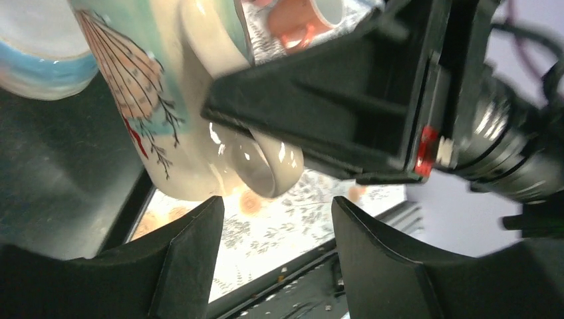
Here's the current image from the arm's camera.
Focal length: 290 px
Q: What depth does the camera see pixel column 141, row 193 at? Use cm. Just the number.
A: 29.9
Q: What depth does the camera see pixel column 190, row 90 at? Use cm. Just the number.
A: 13.5
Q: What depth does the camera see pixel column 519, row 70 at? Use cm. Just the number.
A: 60.8
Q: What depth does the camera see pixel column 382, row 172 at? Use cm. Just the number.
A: 12.4
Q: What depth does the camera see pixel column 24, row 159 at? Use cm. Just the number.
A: 24.8
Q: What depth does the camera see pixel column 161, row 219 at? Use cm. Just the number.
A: 32.5
